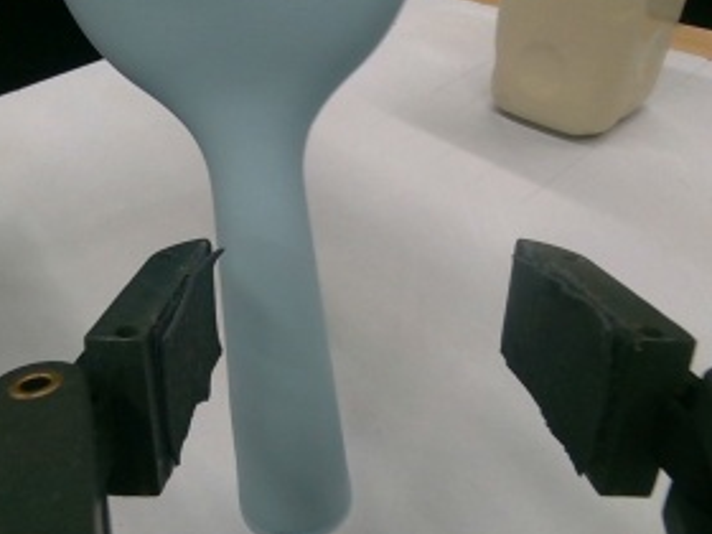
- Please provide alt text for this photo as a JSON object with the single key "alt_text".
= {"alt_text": "A blue-grey utensil with a wide head lies on a white surface between two dark gripper jaws, with a cream container in the background."}
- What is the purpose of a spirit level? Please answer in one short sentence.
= A spirit level is used to check whether a surface is perfectly horizontal or vertical.
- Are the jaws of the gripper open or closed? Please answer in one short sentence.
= The jaws of the gripper are open.
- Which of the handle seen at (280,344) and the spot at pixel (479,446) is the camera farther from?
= spot at pixel (479,446)
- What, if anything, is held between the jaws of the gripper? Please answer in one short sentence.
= The gripper is not holding anything, although the handle of a blue-grey utensil lies between its jaws.
